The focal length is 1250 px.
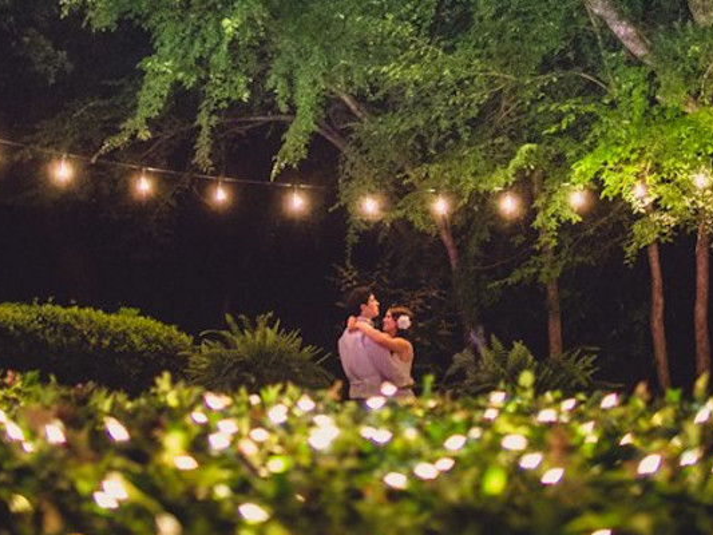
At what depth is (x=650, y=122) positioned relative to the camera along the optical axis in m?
12.4

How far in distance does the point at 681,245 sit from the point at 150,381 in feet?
30.2

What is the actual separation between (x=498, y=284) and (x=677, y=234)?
3.09 metres

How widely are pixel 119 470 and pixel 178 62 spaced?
11492mm

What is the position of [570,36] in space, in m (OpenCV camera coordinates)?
(2.59, -2.80, 15.07)

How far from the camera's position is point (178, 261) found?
22480 millimetres

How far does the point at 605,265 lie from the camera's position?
19220 mm

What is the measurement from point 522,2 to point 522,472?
10759 millimetres

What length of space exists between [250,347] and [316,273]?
1069 cm

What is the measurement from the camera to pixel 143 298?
22188mm

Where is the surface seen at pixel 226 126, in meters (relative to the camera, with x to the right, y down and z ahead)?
(-2.17, -2.36, 20.82)

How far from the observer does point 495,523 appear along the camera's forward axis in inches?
111

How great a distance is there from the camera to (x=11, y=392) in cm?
560

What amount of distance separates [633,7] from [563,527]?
38.6ft

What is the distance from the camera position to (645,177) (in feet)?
40.6

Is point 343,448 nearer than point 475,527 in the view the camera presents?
No

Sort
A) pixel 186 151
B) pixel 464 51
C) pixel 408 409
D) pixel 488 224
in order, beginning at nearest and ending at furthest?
pixel 408 409
pixel 464 51
pixel 488 224
pixel 186 151

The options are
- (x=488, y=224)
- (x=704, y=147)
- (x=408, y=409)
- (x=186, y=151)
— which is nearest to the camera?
(x=408, y=409)

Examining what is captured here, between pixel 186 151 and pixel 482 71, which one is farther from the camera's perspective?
pixel 186 151

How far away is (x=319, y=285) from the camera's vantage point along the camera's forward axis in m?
22.8

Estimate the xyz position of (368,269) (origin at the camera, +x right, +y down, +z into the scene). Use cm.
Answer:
(21, 4, 2212)

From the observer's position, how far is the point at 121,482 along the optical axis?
3.04 meters

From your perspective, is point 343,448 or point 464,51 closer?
point 343,448
